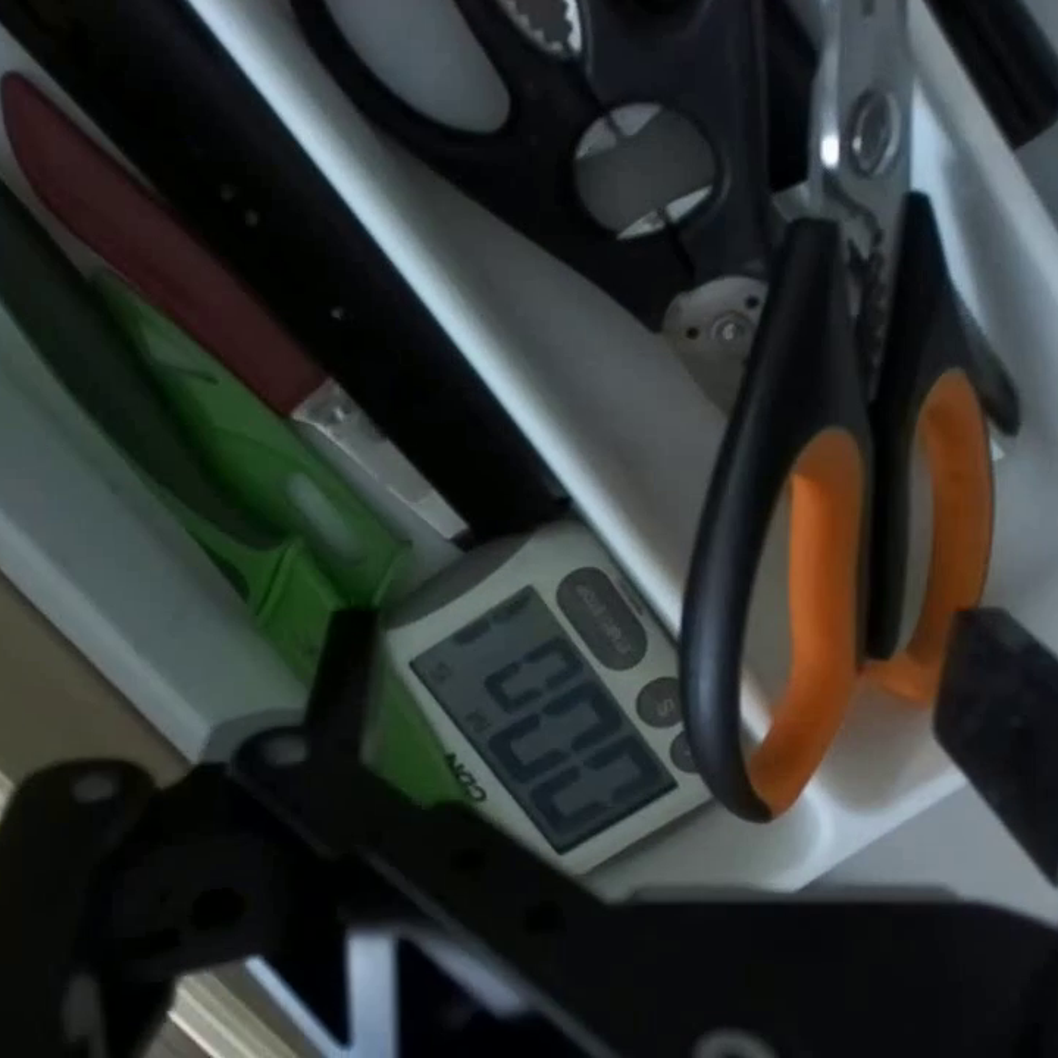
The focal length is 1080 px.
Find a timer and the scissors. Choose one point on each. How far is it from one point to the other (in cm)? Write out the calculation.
Timer: at (540, 719), depth ≈ 25.1 cm
Scissors: at (811, 573), depth ≈ 20.1 cm
Difference across the image ≈ 5.9 cm
Depth difference = 25.1 - 20.1 = 5.0 cm
Distance = √(difference across the image² + depth difference²) = √(5.9² + 5.0²) = 7.7 cm
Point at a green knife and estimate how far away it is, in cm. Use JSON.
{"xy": [240, 472], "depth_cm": 24.0}
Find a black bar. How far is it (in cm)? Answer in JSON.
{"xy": [329, 294], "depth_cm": 22.3}
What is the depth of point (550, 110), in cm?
20.9
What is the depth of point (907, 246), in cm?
19.2
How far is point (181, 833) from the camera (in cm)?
11.0
